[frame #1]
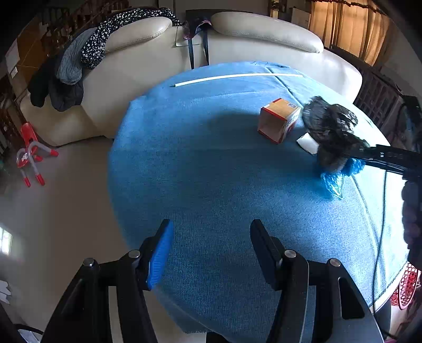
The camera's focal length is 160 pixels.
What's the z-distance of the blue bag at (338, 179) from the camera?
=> Estimated at 19.7 centimetres.
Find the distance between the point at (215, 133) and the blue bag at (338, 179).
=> ~21.8 centimetres
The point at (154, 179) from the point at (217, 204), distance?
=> Close to 8.9 centimetres.
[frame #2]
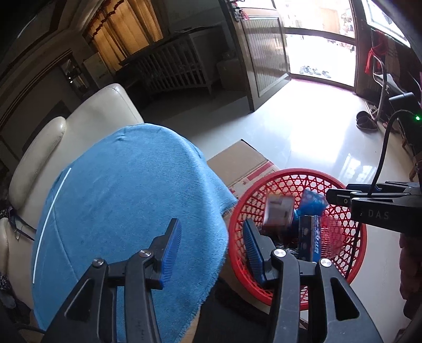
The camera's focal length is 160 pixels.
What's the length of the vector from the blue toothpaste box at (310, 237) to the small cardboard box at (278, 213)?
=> Around 7.0 centimetres, point to point.
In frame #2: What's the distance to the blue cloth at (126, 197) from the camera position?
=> Depth: 28.8 centimetres.
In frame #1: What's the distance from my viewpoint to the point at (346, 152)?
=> The camera is 14.1 centimetres from the point at (346, 152).
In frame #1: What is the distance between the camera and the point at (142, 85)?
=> It's roughly 64.1 centimetres from the lens.
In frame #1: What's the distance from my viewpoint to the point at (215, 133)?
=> Somewhere near 26.0 centimetres.
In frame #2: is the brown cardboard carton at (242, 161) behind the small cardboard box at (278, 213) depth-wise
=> yes
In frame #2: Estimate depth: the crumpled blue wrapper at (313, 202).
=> Maybe 26.2 centimetres.
